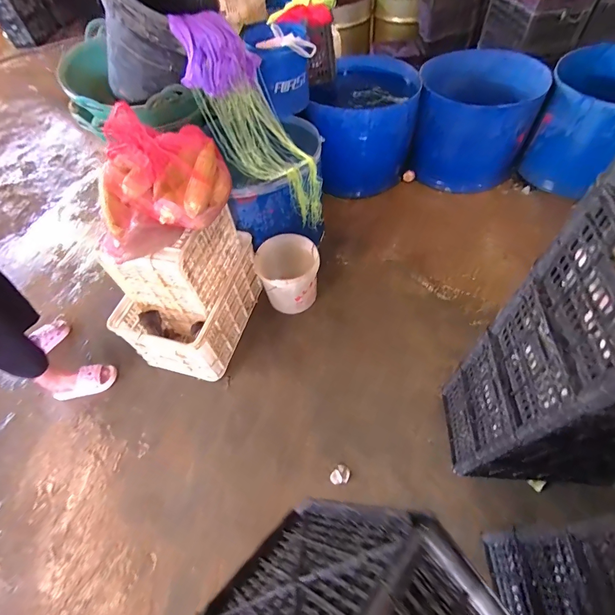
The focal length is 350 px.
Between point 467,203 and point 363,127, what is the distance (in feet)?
2.184

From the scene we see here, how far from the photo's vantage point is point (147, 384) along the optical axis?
4.439ft

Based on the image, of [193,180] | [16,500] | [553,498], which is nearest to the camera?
[193,180]

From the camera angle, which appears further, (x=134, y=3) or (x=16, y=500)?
(x=16, y=500)

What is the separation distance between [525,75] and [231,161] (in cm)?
148.1

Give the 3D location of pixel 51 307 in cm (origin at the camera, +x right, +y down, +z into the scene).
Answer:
(-119.8, -0.1, 163.5)

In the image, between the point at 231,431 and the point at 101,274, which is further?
the point at 101,274

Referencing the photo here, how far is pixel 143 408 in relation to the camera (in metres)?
1.308

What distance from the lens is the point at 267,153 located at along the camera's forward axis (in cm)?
135.3

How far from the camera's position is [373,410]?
123.9cm

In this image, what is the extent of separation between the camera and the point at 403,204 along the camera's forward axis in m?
1.871

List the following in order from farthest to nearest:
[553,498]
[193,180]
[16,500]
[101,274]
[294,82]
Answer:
[101,274]
[294,82]
[16,500]
[553,498]
[193,180]

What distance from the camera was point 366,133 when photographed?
168.0 centimetres

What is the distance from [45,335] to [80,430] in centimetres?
47.5

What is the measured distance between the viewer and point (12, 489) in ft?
3.843

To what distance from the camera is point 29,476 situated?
1.193 meters

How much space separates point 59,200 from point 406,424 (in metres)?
2.359

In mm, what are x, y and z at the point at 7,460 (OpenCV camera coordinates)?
(-1063, 541, 1238)

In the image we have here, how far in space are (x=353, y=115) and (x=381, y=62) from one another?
357 mm

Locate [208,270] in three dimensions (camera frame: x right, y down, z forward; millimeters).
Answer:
(-335, -124, 1183)

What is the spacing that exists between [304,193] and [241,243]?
1.029ft

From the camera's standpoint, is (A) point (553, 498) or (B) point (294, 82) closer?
(A) point (553, 498)

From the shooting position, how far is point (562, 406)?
61.2cm
